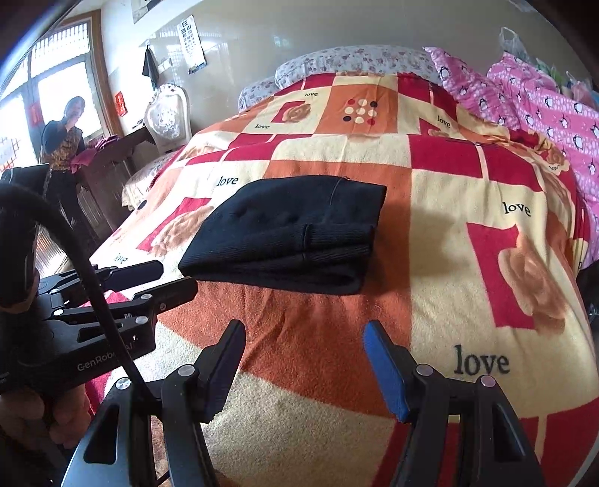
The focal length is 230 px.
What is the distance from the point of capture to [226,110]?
129.9cm

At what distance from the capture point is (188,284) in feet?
0.47

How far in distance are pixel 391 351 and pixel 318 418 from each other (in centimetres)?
8.2

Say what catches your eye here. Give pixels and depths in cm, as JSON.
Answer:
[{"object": "checked fleece blanket", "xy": [449, 270], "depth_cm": 19.4}]

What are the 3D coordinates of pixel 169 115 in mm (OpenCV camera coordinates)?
(-949, -1089, 1202)

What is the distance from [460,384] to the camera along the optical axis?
66mm

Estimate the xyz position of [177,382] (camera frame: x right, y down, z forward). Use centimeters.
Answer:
(-4.4, 4.2, 6.7)

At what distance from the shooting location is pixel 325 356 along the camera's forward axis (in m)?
0.16

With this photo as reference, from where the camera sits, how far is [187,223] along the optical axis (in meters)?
0.35

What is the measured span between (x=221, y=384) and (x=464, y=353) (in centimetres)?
16.8

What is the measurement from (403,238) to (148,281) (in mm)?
260

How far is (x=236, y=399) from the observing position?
0.478 feet

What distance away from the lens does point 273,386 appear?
15.1 cm

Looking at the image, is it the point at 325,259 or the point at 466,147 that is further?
the point at 466,147

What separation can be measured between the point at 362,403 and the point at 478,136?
927 mm

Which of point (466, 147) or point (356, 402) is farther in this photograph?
point (466, 147)

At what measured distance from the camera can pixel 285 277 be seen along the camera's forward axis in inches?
8.07

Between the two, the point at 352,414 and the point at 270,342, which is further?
the point at 270,342
